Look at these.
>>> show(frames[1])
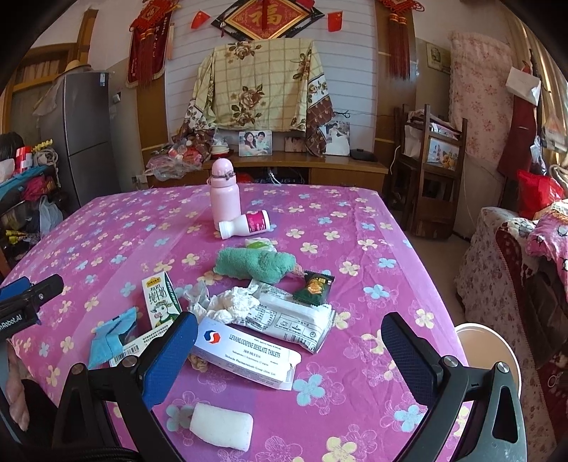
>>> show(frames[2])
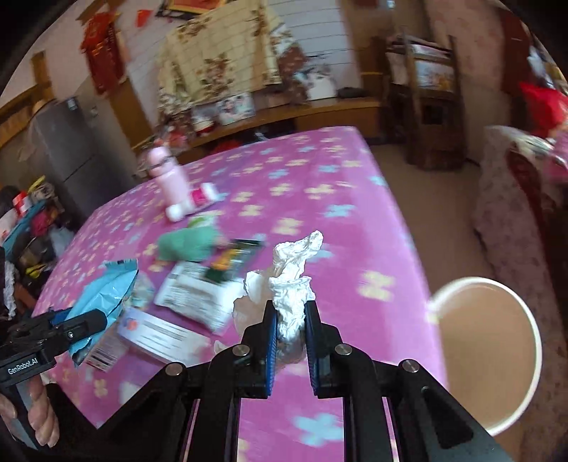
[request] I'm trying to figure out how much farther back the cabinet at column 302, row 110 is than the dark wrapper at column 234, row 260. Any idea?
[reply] around 884 millimeters
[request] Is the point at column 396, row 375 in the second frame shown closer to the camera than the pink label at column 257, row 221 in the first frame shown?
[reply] yes
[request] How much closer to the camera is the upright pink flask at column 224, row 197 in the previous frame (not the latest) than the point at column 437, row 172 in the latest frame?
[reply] 598 millimeters
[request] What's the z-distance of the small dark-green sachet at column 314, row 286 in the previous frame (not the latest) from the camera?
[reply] around 305 millimeters
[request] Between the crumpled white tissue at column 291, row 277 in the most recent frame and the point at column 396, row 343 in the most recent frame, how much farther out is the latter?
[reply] around 63 millimeters
